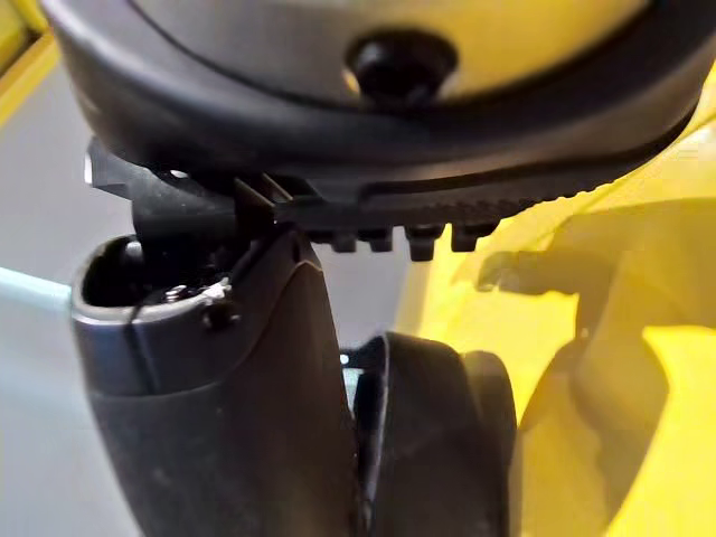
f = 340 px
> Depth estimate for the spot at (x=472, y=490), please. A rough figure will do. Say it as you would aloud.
nine centimetres
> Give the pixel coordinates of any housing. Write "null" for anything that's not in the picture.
(x=431, y=435)
